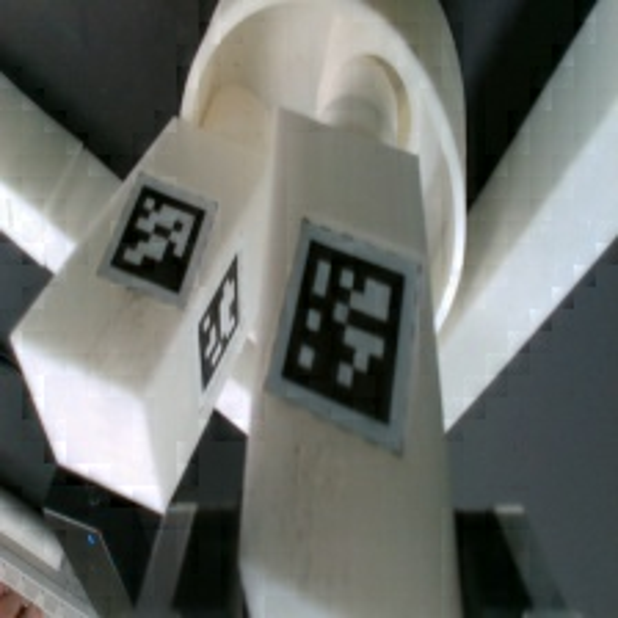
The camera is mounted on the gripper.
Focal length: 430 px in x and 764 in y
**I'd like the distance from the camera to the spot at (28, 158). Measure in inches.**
Along the camera's viewing axis, the spot at (28, 158) is 8 inches out.

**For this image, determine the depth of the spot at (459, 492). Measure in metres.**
In camera coordinates, the spot at (459, 492) has a depth of 0.25 metres.

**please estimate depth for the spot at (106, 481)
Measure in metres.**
In this image, the depth of the spot at (106, 481) is roughly 0.13 metres.

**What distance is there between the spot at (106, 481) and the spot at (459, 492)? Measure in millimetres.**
The actual distance between the spot at (106, 481) and the spot at (459, 492) is close to 193 millimetres.

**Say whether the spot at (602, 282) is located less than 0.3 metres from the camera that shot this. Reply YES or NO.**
YES

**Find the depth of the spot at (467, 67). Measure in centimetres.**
The spot at (467, 67) sits 15 centimetres from the camera.

